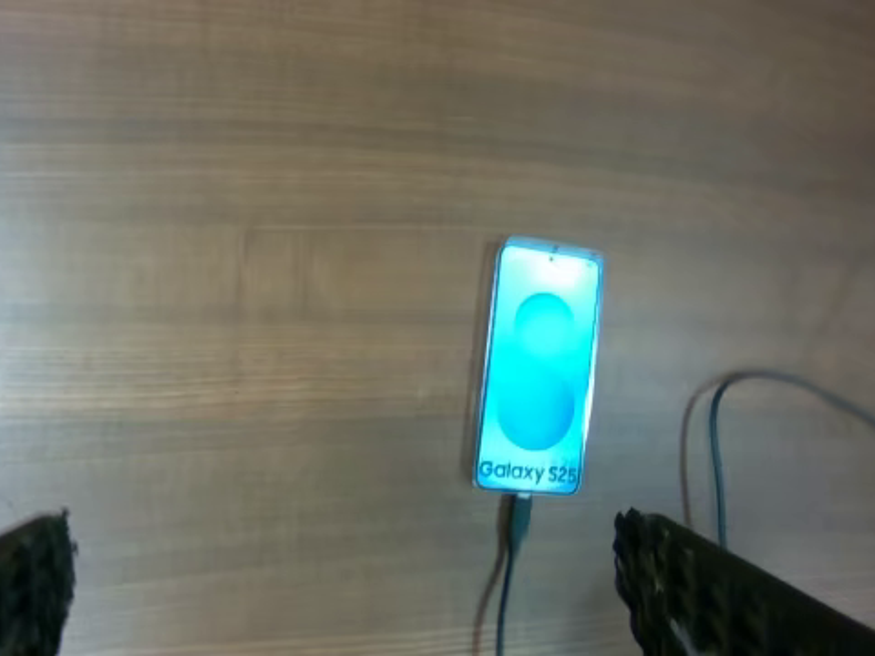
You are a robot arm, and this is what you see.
The true length of the phone at 547,274, not its pixel size, is fifteen centimetres.
From the look of it, the phone at 547,274 is thirty-five centimetres from the camera.
